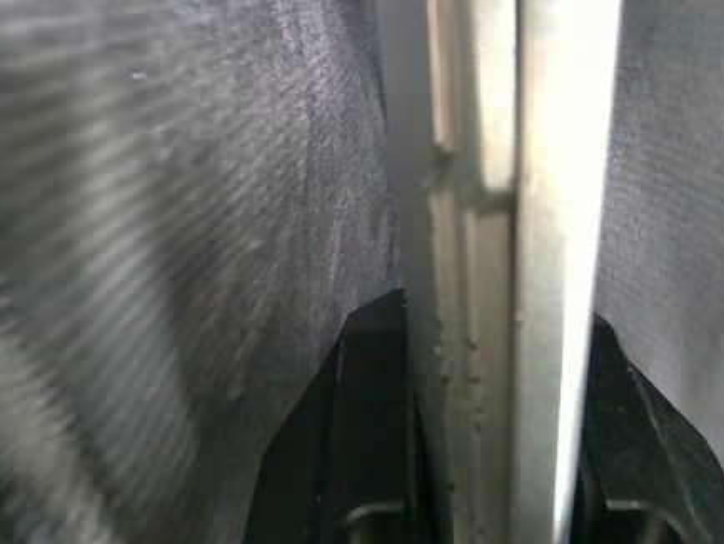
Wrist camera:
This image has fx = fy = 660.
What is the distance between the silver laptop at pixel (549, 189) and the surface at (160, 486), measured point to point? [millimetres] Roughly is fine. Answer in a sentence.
A straight line from the silver laptop at pixel (549, 189) to the surface at (160, 486) would be 49 millimeters long.
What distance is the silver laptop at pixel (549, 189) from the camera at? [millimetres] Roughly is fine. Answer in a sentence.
The camera is separated from the silver laptop at pixel (549, 189) by 53 millimeters.
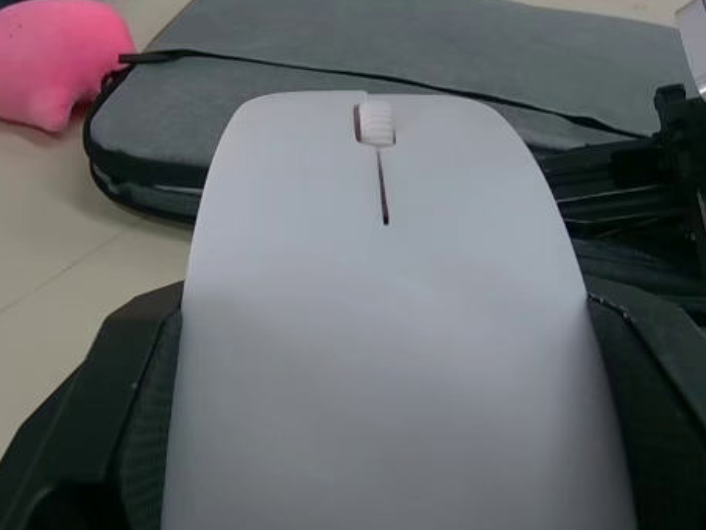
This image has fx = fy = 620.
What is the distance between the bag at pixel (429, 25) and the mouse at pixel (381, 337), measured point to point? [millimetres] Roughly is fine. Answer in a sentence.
A straight line from the bag at pixel (429, 25) to the mouse at pixel (381, 337) would be 366 millimeters long.
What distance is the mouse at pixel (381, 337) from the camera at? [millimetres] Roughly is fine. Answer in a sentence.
The camera is separated from the mouse at pixel (381, 337) by 78 millimeters.
